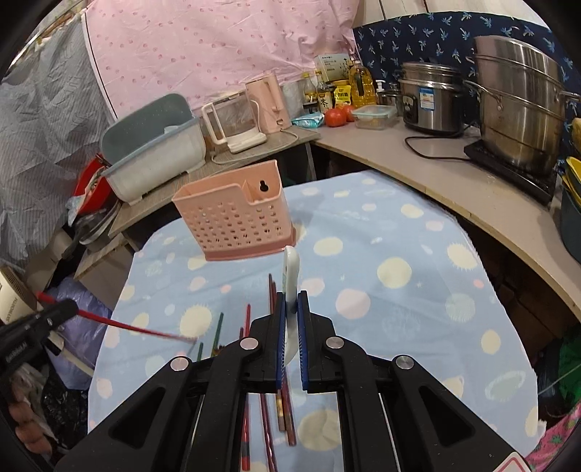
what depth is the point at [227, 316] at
I'd say 12.7 inches.
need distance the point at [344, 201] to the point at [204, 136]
Estimated: 24.2 inches.
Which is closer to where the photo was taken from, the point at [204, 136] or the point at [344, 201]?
The point at [344, 201].
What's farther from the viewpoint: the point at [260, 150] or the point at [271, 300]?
The farther one is the point at [260, 150].
